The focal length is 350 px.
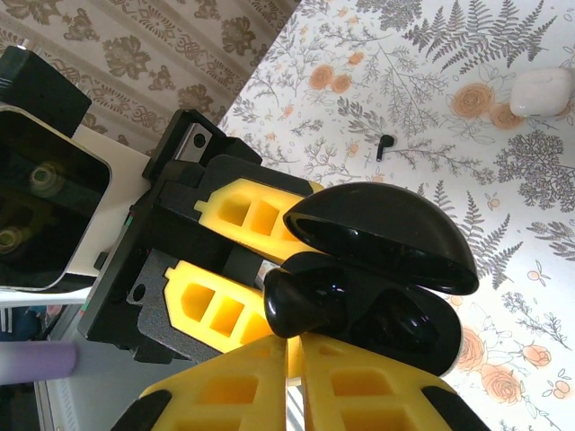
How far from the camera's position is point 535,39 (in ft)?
1.150

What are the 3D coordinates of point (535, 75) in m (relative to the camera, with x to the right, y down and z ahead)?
(0.229, -0.131, 0.325)

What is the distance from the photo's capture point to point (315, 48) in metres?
0.530

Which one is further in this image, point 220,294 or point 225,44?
point 225,44

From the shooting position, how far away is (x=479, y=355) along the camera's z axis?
1.019 feet

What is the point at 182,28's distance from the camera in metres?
0.570

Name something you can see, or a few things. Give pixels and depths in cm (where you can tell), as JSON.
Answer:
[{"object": "open lid", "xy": [386, 238]}, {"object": "earbud", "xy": [301, 301], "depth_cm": 8.3}]

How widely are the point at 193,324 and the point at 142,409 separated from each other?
0.053 meters

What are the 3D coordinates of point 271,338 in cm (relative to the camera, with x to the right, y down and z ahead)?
(-0.4, 3.0, 8.6)

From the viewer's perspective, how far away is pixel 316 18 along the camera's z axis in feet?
1.793

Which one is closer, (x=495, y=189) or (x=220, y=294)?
(x=220, y=294)

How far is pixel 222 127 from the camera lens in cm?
61.5

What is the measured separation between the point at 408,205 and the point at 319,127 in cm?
41.7

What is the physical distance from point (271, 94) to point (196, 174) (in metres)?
0.467

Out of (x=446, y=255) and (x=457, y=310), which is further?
(x=457, y=310)

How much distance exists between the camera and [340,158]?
453mm

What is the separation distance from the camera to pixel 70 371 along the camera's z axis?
0.675 meters

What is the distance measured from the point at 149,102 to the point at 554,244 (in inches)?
23.92
